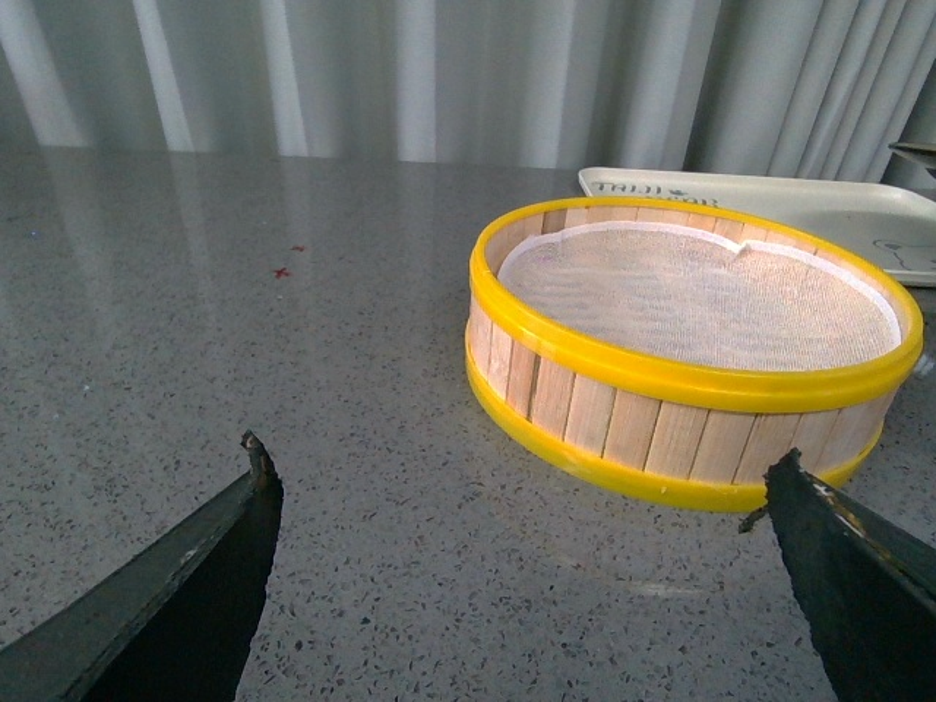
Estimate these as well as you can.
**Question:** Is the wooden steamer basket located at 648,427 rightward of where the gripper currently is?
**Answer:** Yes.

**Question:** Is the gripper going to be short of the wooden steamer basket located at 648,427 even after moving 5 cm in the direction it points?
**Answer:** Yes.

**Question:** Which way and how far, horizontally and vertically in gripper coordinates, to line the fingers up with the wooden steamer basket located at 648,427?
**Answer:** Right 6.1 cm; down 6.5 cm.

